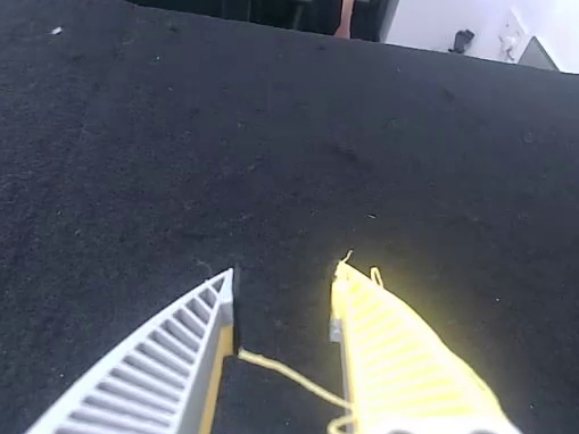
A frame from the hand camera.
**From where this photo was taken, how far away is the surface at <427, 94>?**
It's 37.7 cm away.

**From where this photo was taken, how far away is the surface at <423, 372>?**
It's 9.2 cm away.

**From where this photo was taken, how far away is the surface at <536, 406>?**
It's 22.3 cm away.

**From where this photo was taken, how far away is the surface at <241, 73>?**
It's 35.8 cm away.

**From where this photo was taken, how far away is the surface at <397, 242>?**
It's 27.4 cm away.

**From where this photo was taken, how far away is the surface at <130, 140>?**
It's 29.6 cm away.

